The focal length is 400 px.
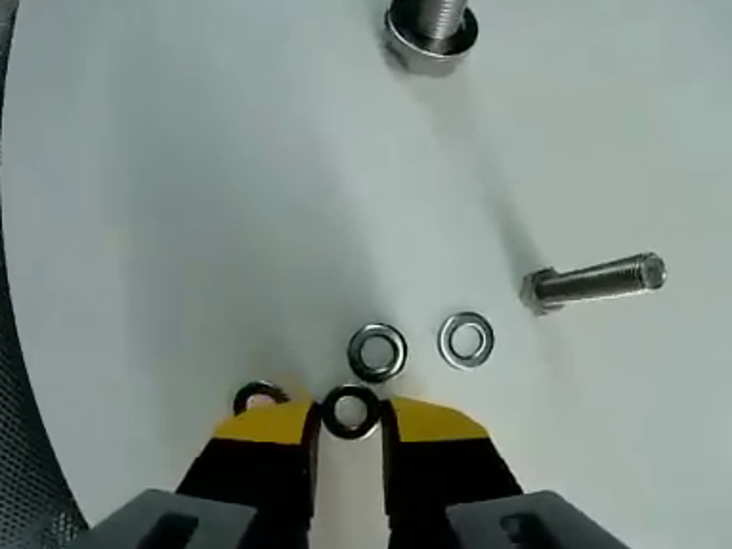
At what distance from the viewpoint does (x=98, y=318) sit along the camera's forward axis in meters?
0.127

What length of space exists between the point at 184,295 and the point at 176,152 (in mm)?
56

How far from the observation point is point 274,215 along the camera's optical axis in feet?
0.456

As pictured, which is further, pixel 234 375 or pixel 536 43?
pixel 536 43

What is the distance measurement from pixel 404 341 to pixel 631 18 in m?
0.249

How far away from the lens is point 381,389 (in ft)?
0.444

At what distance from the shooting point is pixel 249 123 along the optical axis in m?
0.142

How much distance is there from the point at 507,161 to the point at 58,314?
19.2 cm

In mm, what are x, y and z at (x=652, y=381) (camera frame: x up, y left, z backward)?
(-55, -135, -148)

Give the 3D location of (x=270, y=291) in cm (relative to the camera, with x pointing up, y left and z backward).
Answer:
(-0.6, 3.3, -13.6)

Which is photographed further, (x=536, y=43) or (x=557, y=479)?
(x=536, y=43)

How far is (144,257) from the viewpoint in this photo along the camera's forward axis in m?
0.132

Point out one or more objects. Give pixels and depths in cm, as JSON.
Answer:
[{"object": "white bench", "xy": [172, 152], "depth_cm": 13.8}, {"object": "dark washer", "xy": [350, 412], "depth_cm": 13.2}, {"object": "loose bolt", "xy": [595, 282], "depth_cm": 10.3}]

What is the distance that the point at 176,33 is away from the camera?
0.474 feet

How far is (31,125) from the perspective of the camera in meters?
0.132

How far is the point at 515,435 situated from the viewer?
0.139m

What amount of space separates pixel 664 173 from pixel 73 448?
0.989 feet

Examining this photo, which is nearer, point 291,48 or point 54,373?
point 54,373
